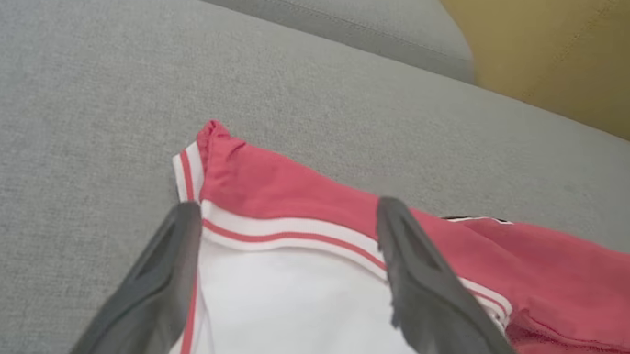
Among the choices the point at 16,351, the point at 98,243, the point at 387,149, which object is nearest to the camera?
the point at 16,351

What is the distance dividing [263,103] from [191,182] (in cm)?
10.6

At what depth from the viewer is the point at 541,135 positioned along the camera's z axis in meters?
0.480

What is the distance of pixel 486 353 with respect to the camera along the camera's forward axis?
0.068 metres

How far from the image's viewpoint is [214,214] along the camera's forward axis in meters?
0.211

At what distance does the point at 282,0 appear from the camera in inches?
23.07

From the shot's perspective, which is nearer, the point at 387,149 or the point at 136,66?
the point at 136,66

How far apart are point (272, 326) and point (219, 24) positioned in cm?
28.2

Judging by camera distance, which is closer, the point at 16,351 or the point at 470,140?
the point at 16,351

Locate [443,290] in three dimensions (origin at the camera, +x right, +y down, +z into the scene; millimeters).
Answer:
(22, 20, 79)

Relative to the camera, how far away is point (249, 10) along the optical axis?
57.4cm

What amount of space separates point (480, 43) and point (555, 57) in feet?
0.482

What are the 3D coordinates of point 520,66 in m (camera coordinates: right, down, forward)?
(0.330, -0.179, 0.740)

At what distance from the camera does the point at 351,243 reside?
223 millimetres

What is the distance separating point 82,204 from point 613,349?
1.001ft

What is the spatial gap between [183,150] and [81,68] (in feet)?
0.308

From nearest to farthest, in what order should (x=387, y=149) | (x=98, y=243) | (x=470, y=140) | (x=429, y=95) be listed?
(x=98, y=243) → (x=387, y=149) → (x=470, y=140) → (x=429, y=95)

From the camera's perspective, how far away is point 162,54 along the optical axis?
0.996 feet

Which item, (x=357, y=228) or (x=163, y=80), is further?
(x=163, y=80)

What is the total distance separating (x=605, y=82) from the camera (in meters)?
0.714

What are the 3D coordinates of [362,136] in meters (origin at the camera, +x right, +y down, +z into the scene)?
(0.034, -0.030, 0.326)

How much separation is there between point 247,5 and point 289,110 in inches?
12.41

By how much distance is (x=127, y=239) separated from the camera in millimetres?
197
